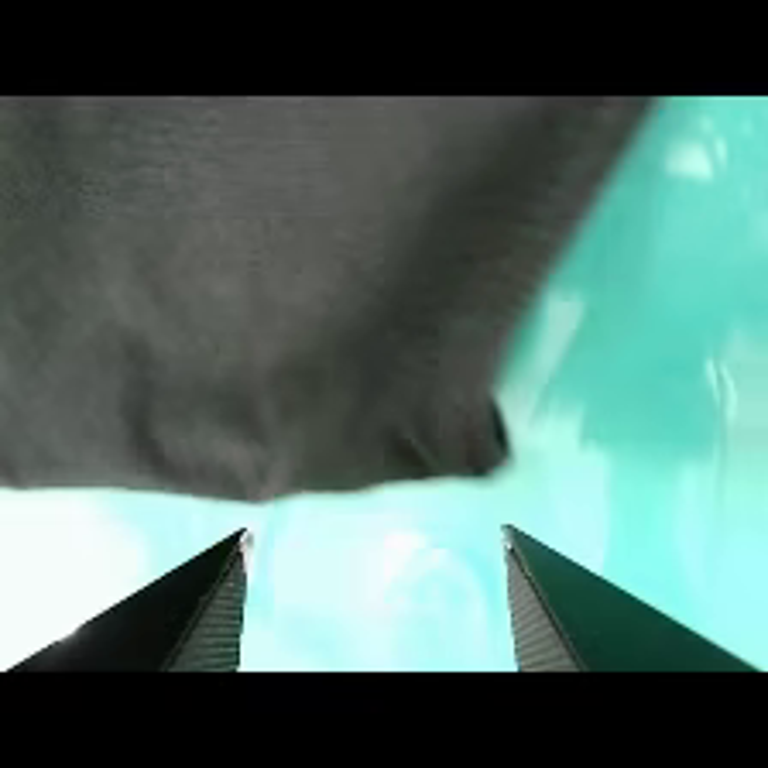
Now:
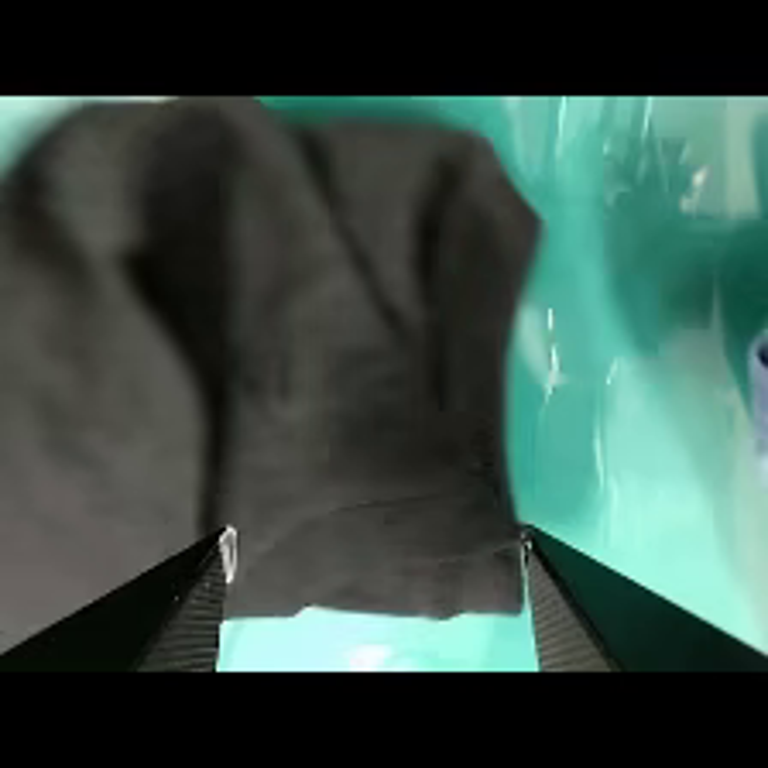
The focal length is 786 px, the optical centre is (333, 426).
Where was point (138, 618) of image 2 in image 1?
on the gripper
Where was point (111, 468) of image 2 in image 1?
out of view
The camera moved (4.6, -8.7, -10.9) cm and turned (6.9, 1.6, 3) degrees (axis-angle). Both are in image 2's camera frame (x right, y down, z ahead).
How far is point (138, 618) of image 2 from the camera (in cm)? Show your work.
In image 1: it moves with the camera, so can't triangulate
Estimated depth ≈ 12.2 cm
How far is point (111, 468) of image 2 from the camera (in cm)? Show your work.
In image 1: out of view, so can't triangulate
Estimated depth ≈ 24.0 cm
